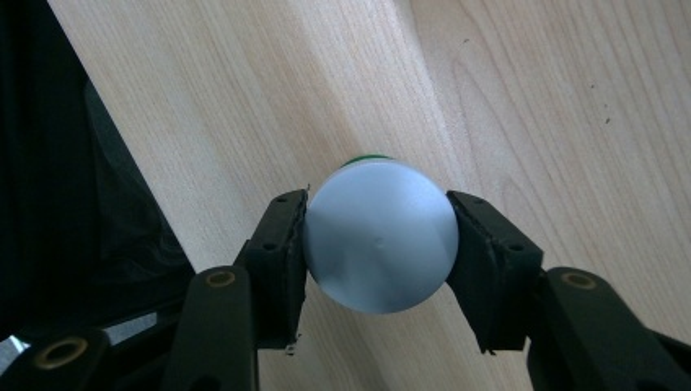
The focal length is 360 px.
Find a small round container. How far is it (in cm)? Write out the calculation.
Pixel: (378, 237)
Opposite edges: (382, 158), (382, 313)
Size in the image = 313 - 158 = 155 px
True size ≈ 3.7 cm
Depth = focal length · true size / size in the image = 360 · 3.7 / 155 = 8.6 cm
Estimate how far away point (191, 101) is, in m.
0.14
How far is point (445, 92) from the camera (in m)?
0.13
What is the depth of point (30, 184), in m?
0.21
